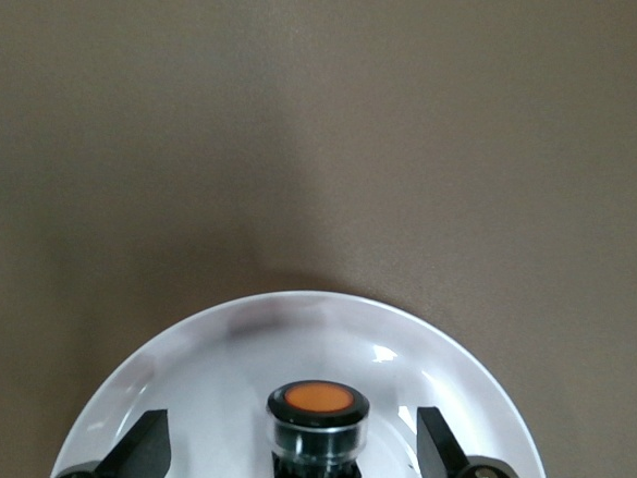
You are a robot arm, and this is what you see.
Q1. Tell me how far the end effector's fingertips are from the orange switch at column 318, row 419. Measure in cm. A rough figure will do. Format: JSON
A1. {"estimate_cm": 4}

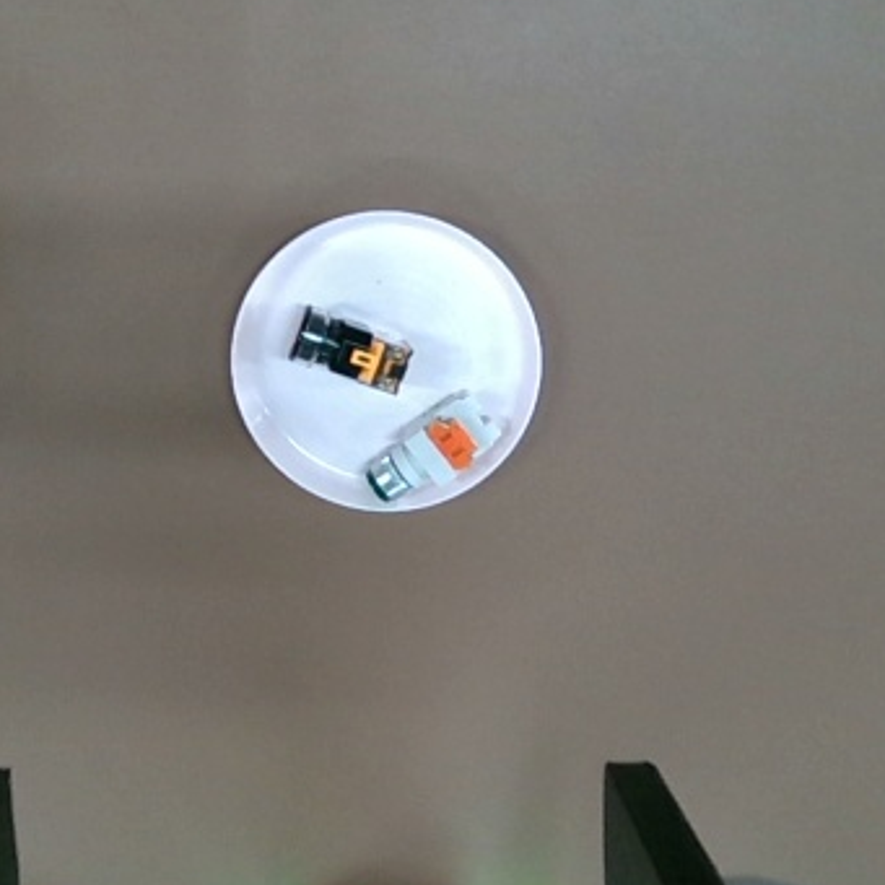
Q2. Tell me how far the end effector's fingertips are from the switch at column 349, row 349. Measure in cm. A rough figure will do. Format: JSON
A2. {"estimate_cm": 43}

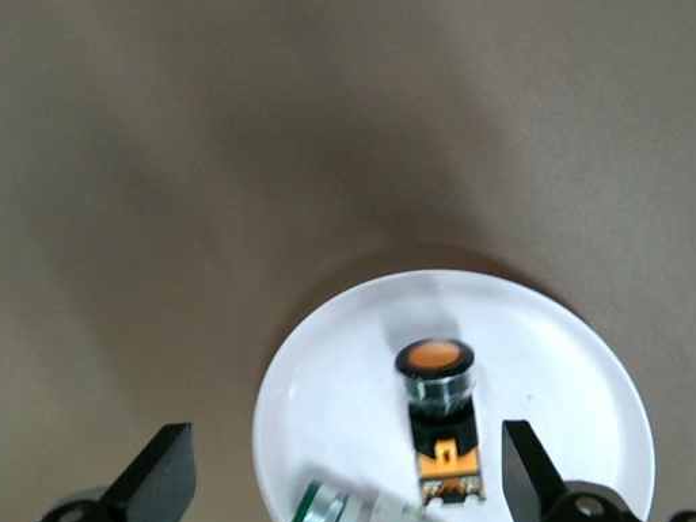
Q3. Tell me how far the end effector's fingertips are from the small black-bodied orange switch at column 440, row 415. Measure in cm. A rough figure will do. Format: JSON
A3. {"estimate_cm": 7}

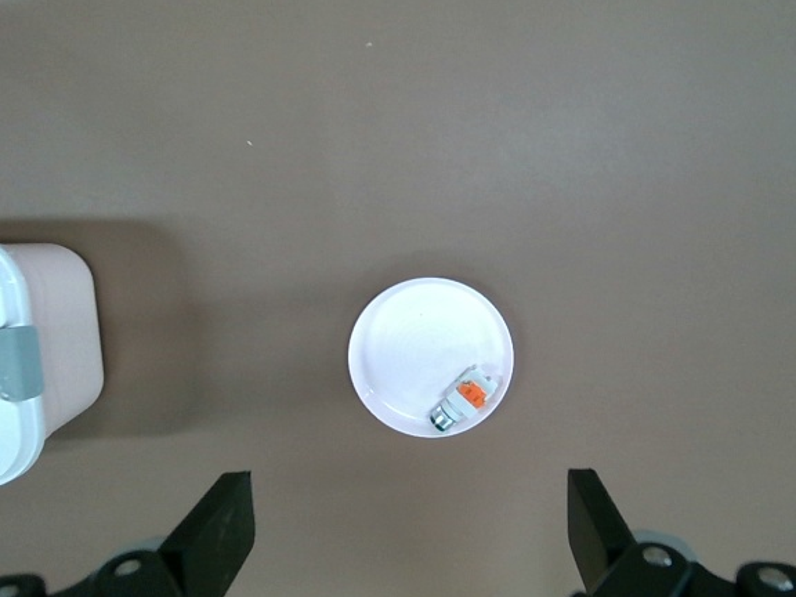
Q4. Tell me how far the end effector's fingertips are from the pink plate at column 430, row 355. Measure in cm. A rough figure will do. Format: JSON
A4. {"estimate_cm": 45}

